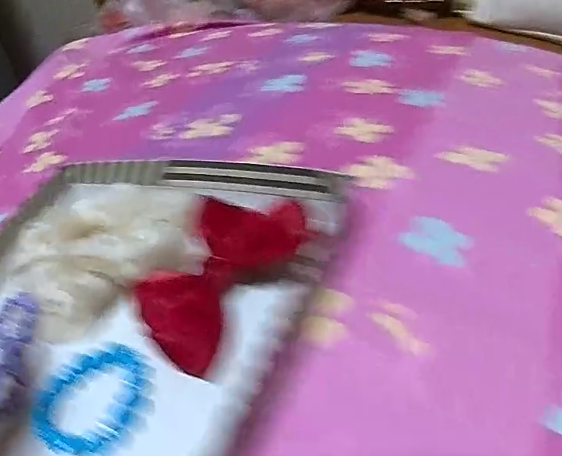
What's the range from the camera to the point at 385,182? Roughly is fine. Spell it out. Thirty-two centimetres
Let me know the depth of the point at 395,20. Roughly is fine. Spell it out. Seventy-six centimetres
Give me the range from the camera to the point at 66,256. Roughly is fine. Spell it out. Twenty-six centimetres
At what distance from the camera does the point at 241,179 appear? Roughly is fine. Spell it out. Twenty-nine centimetres
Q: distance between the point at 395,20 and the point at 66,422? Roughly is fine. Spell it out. Seventy-seven centimetres
